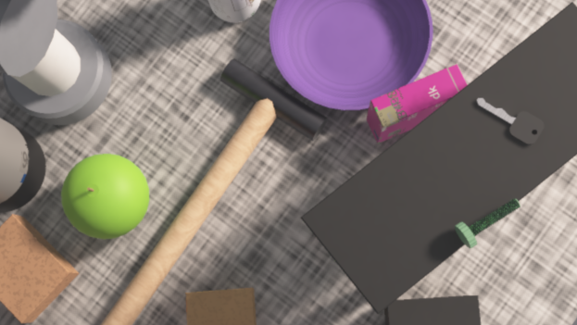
- more remote of the key at pixel (517, 123) and the box at pixel (21, 268): the box
- distance from camera to the surface at (329, 72): 26.9 inches
- the surface at (307, 51) distance from viewpoint: 27.1 inches
- depth to the surface at (130, 163): 24.9 inches
- the surface at (30, 11) compared to the surface at (211, 321), nearer: the surface at (30, 11)
- direct distance the key at pixel (517, 123)–the box at pixel (21, 268): 18.2 inches
